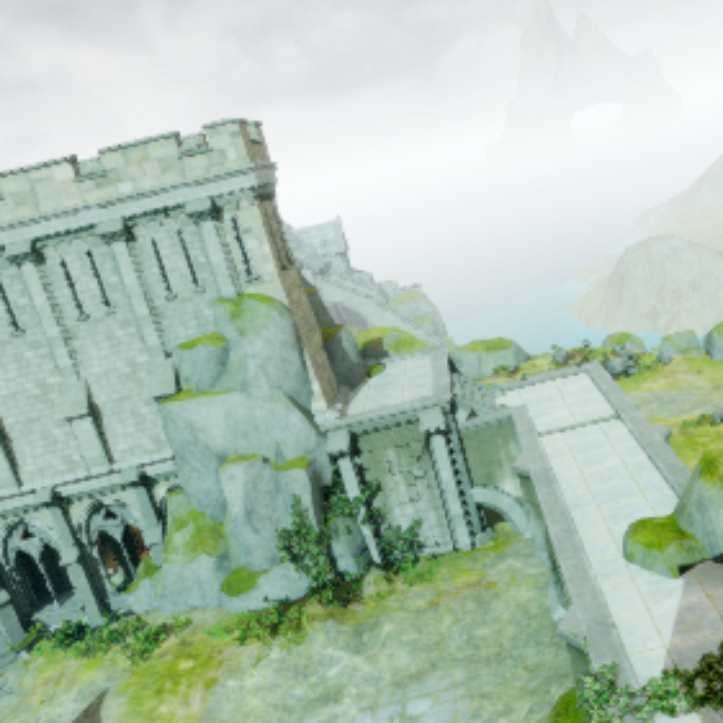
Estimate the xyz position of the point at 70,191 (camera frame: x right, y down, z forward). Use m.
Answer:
(-9.48, -5.61, 29.74)

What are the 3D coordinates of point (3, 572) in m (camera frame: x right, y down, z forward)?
(-13.20, 8.10, 33.28)

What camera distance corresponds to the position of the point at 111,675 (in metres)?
28.7

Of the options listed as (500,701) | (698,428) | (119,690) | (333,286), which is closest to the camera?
(500,701)

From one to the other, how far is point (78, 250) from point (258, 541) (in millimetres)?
11812

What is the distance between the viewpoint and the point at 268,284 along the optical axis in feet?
98.9

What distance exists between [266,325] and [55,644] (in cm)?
1444

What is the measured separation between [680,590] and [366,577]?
1570cm

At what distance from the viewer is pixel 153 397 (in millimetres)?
30459

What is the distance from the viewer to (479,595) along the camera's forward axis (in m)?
27.7

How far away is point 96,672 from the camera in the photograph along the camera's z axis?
2923cm

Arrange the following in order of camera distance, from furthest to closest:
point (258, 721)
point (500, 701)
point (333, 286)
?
point (333, 286) → point (258, 721) → point (500, 701)

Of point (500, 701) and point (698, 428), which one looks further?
point (698, 428)

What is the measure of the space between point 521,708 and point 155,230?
19.7 m

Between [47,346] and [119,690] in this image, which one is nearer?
[119,690]

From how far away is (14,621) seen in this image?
33.0 m

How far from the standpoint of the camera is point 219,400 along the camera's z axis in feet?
96.2

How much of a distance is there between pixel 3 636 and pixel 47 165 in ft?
57.8

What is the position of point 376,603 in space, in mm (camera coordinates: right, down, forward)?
(705, 8722, 29397)

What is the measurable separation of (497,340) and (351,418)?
71.3 ft

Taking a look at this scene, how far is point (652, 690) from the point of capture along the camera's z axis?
43.9 ft

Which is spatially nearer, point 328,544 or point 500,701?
point 500,701

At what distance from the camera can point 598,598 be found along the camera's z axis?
16817 millimetres
